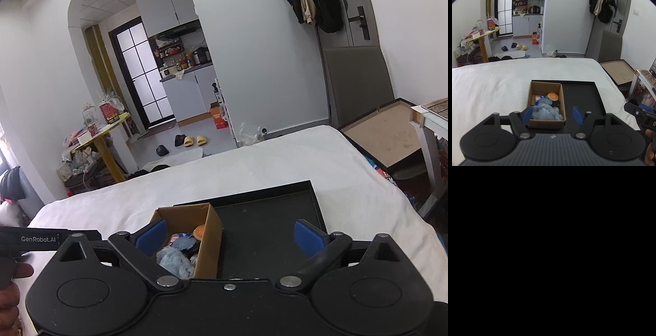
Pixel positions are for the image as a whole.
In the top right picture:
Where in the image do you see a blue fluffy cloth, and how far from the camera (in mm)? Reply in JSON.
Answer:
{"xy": [545, 113], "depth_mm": 364}

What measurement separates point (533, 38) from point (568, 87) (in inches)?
77.77

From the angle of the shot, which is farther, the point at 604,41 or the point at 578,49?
the point at 578,49

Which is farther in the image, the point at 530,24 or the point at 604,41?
the point at 530,24

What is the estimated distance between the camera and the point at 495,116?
0.264 ft

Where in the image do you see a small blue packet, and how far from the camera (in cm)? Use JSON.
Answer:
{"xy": [539, 99], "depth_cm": 47.0}

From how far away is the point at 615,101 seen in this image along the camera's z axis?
0.532 meters

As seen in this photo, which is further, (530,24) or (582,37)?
(530,24)

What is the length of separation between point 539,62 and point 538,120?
1.850 ft

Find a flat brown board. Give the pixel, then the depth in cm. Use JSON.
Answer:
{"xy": [617, 71], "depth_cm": 80.8}

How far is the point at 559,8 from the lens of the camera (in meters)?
1.222

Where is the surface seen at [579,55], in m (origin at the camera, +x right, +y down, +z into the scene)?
(0.577, -0.636, 1.943)

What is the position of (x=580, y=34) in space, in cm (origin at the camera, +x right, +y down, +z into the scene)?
(54.6, -98.0, 161.5)

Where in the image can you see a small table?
(643, 76)

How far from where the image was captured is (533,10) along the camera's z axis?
212.1cm

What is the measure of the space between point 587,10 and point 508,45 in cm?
201.2

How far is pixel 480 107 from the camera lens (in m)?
0.425

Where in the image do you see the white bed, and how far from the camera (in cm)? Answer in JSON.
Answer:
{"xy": [496, 81], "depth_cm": 58.9}

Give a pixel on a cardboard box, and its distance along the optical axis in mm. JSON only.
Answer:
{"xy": [561, 97], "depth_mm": 440}

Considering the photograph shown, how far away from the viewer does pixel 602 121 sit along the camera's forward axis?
0.265 ft

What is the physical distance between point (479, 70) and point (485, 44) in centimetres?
110.5

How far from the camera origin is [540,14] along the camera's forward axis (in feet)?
6.946

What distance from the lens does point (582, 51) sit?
6.244ft
